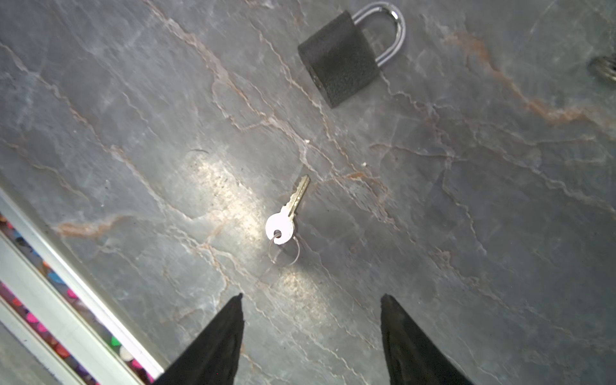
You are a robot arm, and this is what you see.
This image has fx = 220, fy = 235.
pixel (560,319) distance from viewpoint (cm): 13.2
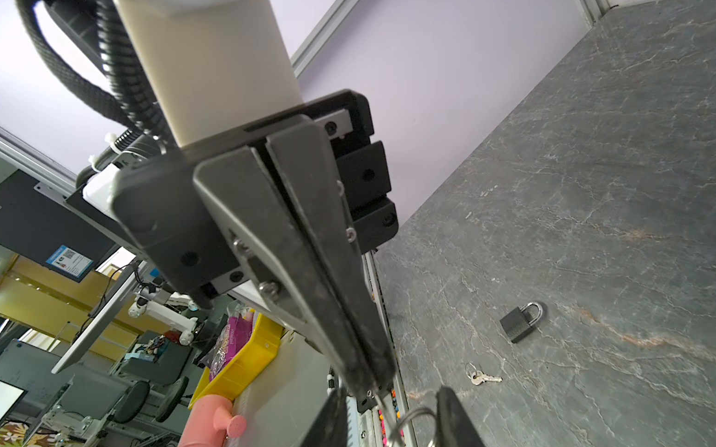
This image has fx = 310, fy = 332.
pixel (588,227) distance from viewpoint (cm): 35.7
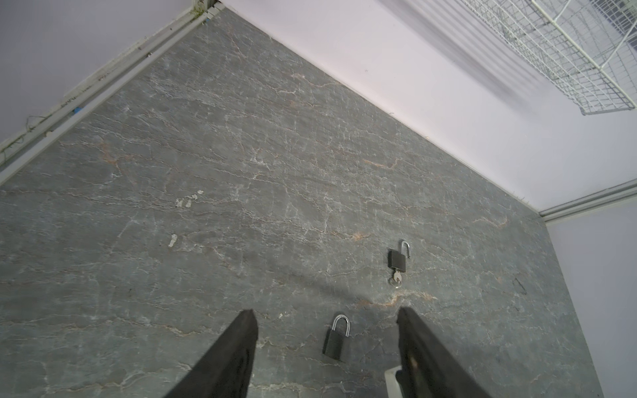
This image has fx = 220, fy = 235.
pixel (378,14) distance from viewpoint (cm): 48.2
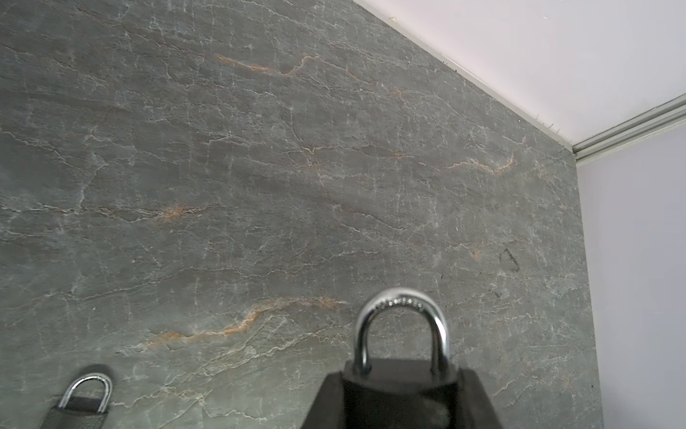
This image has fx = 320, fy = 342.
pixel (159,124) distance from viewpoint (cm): 33.6
